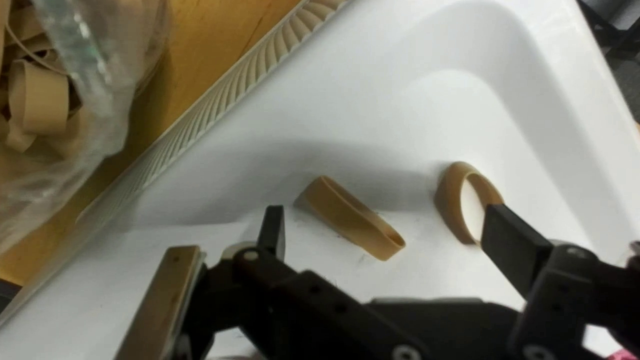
Checking: how far is the spot at (x=208, y=239) from my camera right now? Reply in plain English.

Estimated at 18.4 cm.

The spot at (x=71, y=227) vs the spot at (x=573, y=317): how much deeper into the scene is the first? Reply in plain English.

The spot at (x=71, y=227) is farther by 26.9 cm.

Depth-wise, which is further back, the spot at (x=139, y=135) or the spot at (x=271, y=283)? Reply in plain English.

Looks like the spot at (x=139, y=135).

The spot at (x=620, y=277) — depth? Reply in plain English.

I'd say 10.4 cm.

How far is the spot at (x=118, y=54) from me, looking through this camera? Reply in plain English.

8.6 cm.

